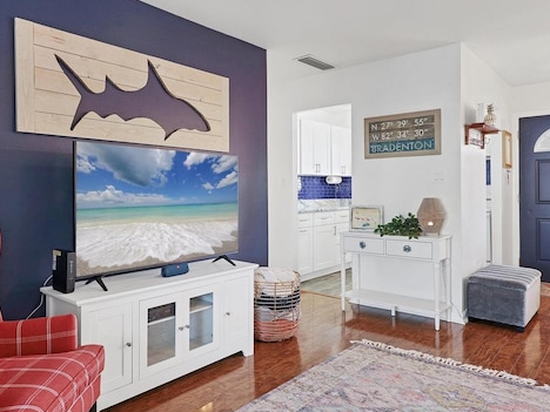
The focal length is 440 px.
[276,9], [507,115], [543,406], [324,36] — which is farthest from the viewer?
[507,115]

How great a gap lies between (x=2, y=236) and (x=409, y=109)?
11.5 ft

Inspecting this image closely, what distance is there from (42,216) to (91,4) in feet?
4.36

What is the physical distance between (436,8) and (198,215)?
7.29 feet

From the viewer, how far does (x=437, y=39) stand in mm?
3782

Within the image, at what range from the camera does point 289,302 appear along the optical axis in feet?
11.0

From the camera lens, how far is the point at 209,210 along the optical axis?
293 cm

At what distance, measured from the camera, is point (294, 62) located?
14.2 ft

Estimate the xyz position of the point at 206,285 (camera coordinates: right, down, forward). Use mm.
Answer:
(-433, 499, 2719)

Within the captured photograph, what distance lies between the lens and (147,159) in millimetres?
2527

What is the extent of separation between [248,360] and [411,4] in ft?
8.85

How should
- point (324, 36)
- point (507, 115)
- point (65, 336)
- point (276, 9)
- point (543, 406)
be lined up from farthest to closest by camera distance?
point (507, 115) > point (324, 36) > point (276, 9) > point (543, 406) > point (65, 336)

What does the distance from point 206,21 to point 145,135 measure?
1.05 m

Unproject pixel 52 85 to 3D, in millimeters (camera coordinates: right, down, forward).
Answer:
(-1251, -680, 2355)

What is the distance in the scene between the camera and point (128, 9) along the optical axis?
2.79 m

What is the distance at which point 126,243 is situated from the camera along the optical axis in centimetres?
244

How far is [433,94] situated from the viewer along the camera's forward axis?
13.3ft

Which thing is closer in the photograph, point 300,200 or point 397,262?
point 397,262

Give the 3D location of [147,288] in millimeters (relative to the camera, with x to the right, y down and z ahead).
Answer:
(-701, 451, 2362)

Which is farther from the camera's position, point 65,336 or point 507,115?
point 507,115

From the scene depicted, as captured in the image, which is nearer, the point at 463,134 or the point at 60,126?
the point at 60,126

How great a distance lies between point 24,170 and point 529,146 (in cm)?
571

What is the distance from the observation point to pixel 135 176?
2.47 m
